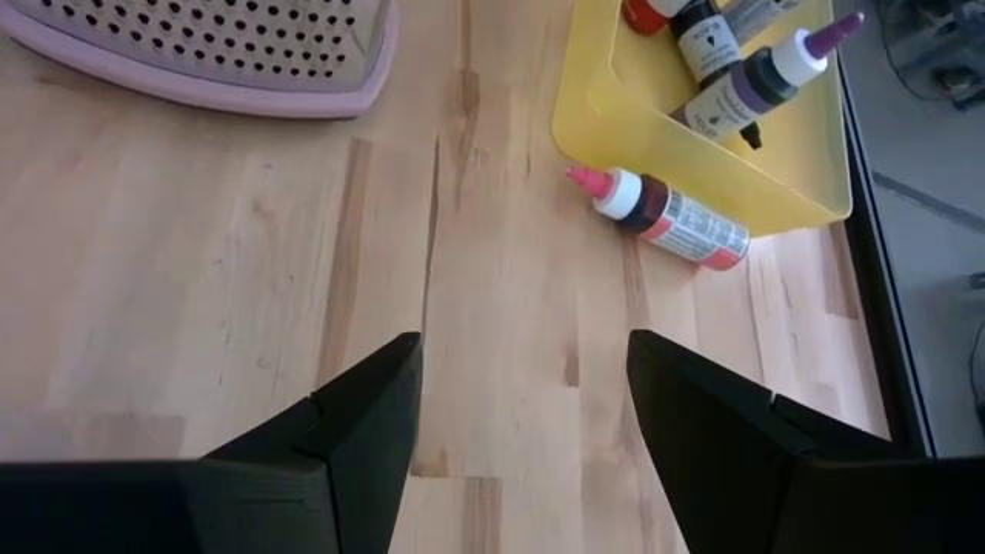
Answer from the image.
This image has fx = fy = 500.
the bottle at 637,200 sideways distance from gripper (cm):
right by 7.2
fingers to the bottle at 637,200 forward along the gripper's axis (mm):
181
